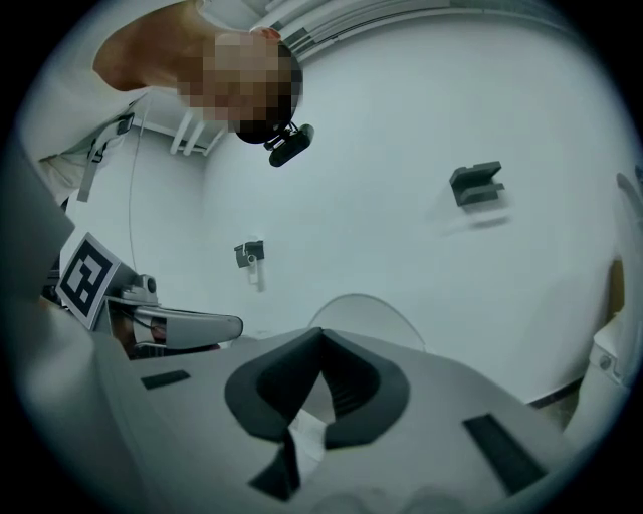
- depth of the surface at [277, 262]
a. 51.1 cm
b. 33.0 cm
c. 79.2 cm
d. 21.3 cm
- c. 79.2 cm
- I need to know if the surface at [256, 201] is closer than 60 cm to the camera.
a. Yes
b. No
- b. No
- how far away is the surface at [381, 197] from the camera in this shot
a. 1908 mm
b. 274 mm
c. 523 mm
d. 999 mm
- c. 523 mm
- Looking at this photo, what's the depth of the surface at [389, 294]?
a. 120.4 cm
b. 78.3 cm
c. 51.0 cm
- c. 51.0 cm
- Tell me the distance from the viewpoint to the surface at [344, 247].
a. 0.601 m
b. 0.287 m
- a. 0.601 m
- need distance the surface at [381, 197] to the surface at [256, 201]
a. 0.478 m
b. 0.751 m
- b. 0.751 m
